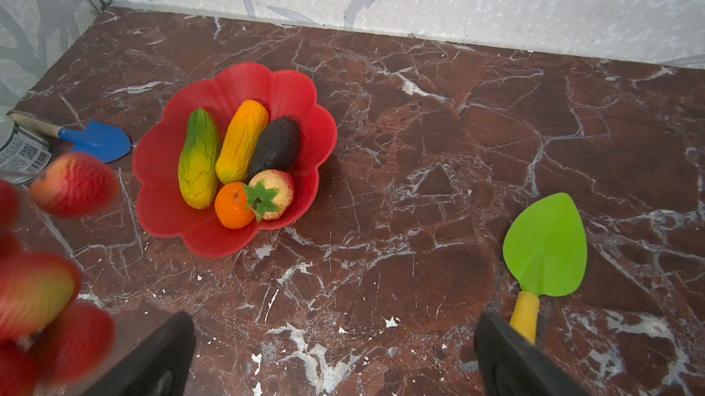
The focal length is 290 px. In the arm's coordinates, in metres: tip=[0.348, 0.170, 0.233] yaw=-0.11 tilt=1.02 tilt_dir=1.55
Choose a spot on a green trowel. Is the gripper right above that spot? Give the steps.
Green trowel: at (543, 243)
Where the gripper would land: (358, 340)
Offset right in the picture ~ 0.197 m
Offset up in the picture ~ 0.079 m
Picture right, in the arm's axes = (cos(yaw), sin(yaw)) = (cos(-0.11), sin(-0.11)) = (0.994, -0.110)
Picture up, in the arm's axes = (-sin(yaw), cos(yaw)) = (0.110, 0.994)
Move = offset right * picture right + offset up * picture up = 0.197 * (0.994, -0.110) + 0.079 * (0.110, 0.994) = (0.205, 0.057) m
Target = tip + move = (0.348, 0.170) + (0.205, 0.057) = (0.553, 0.227) m
Length of the move = sqrt(0.205**2 + 0.057**2) = 0.213 m
Lined up (within 0.02 m)? 0.213 >= 0.02, so no
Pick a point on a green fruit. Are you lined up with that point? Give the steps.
Green fruit: at (202, 145)
Where the gripper would land: (358, 340)
Offset right in the picture ~ -0.183 m
Offset up in the picture ~ 0.199 m
Picture right, in the arm's axes = (cos(yaw), sin(yaw)) = (cos(-0.11), sin(-0.11)) = (0.994, -0.110)
Picture up, in the arm's axes = (-sin(yaw), cos(yaw)) = (0.110, 0.994)
Move = offset right * picture right + offset up * picture up = -0.183 * (0.994, -0.110) + 0.199 * (0.110, 0.994) = (-0.160, 0.218) m
Target = tip + move = (0.348, 0.170) + (-0.160, 0.218) = (0.188, 0.388) m
Length of the move = sqrt((-0.160)**2 + 0.218**2) = 0.270 m
Lined up (within 0.02 m)? 0.270 >= 0.02, so no
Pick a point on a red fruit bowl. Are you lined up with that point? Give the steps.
Red fruit bowl: at (284, 90)
Where the gripper would land: (358, 340)
Offset right in the picture ~ -0.088 m
Offset up in the picture ~ 0.284 m
Picture right, in the arm's axes = (cos(yaw), sin(yaw)) = (cos(-0.11), sin(-0.11)) = (0.994, -0.110)
Picture up, in the arm's axes = (-sin(yaw), cos(yaw)) = (0.110, 0.994)
Move = offset right * picture right + offset up * picture up = -0.088 * (0.994, -0.110) + 0.284 * (0.110, 0.994) = (-0.056, 0.292) m
Target = tip + move = (0.348, 0.170) + (-0.056, 0.292) = (0.292, 0.462) m
Length of the move = sqrt((-0.056)**2 + 0.292**2) = 0.297 m
Lined up (within 0.02 m)? 0.297 >= 0.02, so no
